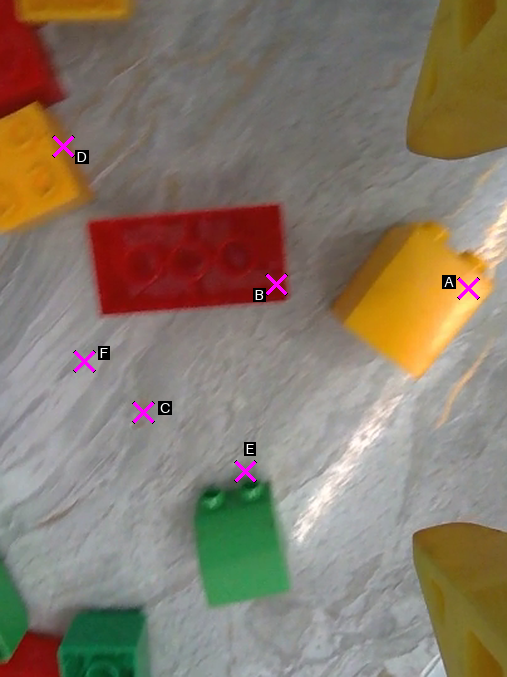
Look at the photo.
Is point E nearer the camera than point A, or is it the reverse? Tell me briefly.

Point A, it seems.

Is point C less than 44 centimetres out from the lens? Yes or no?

Yes

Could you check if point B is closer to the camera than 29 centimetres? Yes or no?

Yes

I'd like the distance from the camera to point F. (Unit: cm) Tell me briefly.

Looks like 19.2 centimetres.

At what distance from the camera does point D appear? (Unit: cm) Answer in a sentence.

It's about 16.6 centimetres away.

